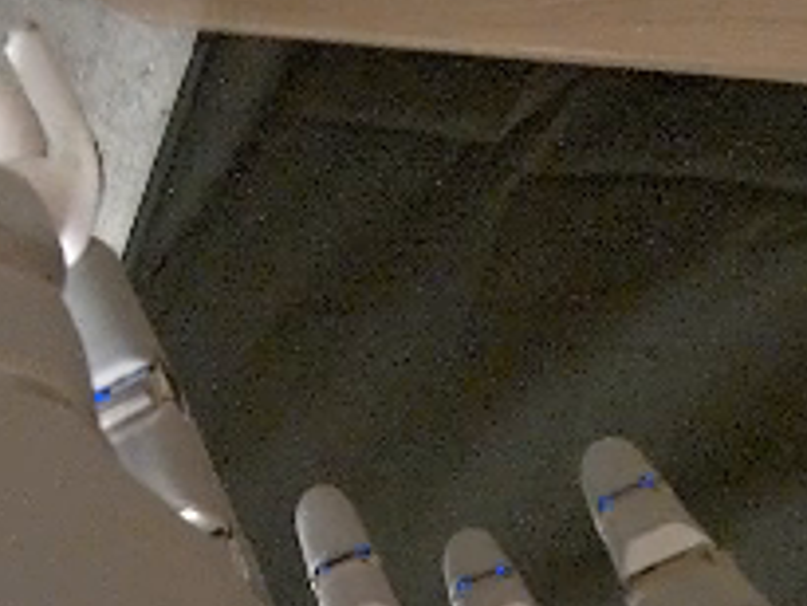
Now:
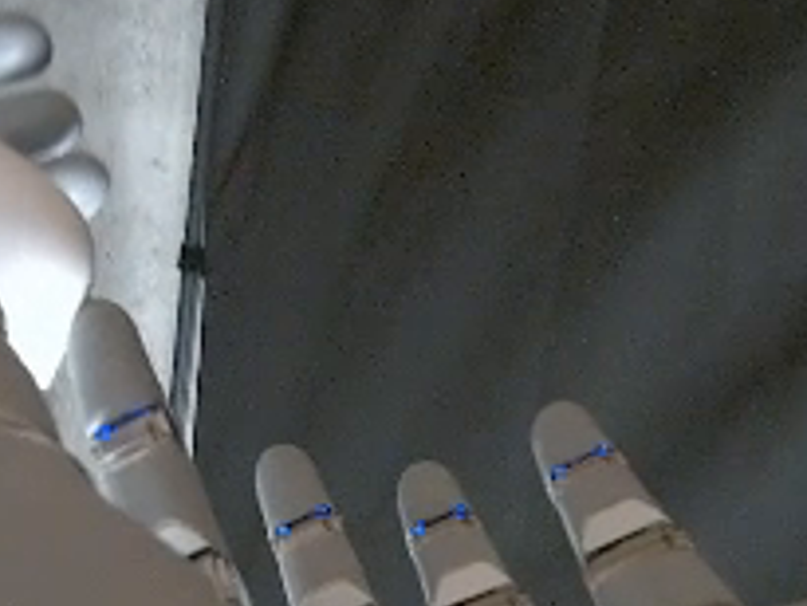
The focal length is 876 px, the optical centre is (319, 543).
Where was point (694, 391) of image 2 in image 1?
[525, 564]
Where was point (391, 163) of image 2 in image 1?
[301, 302]
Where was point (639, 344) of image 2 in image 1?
[486, 512]
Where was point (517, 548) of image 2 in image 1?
out of view
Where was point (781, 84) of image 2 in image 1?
[631, 320]
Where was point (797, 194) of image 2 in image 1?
[631, 413]
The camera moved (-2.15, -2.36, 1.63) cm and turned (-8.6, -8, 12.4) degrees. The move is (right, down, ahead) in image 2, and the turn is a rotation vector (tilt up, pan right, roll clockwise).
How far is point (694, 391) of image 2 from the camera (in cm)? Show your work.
Match in image 1: (525, 564)
Lens distortion: small, but non-square pixels can throw off triangulation
Depth ≈ 51.0 cm
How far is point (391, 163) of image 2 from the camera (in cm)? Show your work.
Match in image 1: (301, 302)
Lens distortion: small, but non-square pixels can throw off triangulation
Depth ≈ 63.8 cm
